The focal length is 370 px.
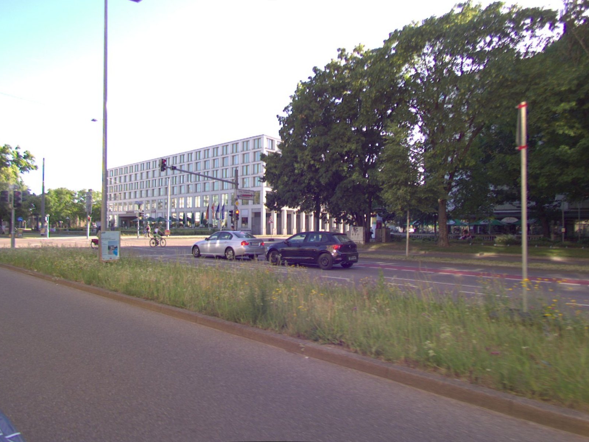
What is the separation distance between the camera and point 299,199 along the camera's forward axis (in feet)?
92.9

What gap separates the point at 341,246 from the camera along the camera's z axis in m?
13.9

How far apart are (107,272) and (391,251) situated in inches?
812

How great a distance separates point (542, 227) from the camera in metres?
48.0

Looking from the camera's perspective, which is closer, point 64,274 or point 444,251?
point 64,274

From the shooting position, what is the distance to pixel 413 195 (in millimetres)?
20395

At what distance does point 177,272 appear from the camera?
8.77 meters

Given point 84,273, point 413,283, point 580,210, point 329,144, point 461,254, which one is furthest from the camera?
point 580,210

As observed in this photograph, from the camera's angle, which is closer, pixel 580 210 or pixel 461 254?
pixel 461 254

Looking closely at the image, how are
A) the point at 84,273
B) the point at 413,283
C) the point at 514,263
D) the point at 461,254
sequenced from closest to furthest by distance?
the point at 84,273
the point at 413,283
the point at 514,263
the point at 461,254

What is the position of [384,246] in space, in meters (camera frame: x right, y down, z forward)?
(6.71, 1.84, 27.69)

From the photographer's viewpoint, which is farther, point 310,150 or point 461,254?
point 310,150

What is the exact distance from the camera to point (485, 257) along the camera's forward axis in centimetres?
2099

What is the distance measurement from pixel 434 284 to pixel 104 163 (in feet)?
32.9

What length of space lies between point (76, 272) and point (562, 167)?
69.2 feet

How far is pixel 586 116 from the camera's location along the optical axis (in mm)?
18700

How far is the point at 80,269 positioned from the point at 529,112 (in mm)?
9988

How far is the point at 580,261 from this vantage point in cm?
1875

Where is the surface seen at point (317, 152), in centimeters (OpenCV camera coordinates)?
(160, -462, 2568)

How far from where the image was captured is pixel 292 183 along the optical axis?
2857 cm

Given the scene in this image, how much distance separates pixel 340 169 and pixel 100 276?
778 inches

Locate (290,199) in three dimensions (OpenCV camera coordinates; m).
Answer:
(-0.32, -1.63, 28.55)

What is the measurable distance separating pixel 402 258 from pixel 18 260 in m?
17.2
